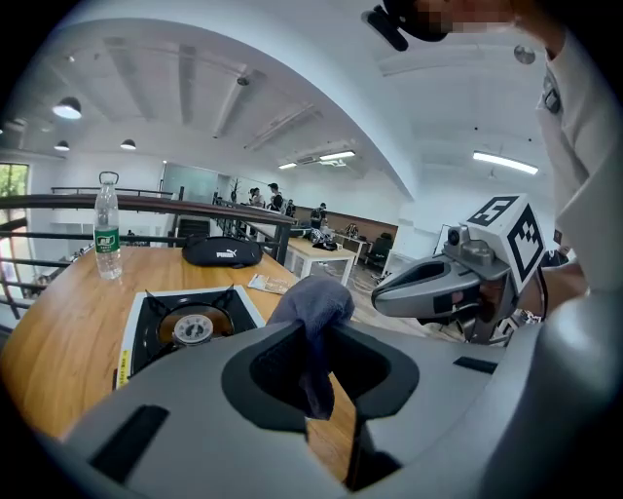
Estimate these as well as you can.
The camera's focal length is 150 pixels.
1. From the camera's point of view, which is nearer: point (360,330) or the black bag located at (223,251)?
point (360,330)
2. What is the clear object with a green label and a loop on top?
It is a plastic bottle.
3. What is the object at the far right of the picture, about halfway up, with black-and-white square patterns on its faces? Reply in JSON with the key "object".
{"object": "cube with fiducial markers, mounted on another gripper"}
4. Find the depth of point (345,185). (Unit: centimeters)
473.0 cm
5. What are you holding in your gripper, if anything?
I'm holding a dark grey-blue cloth between the jaws.
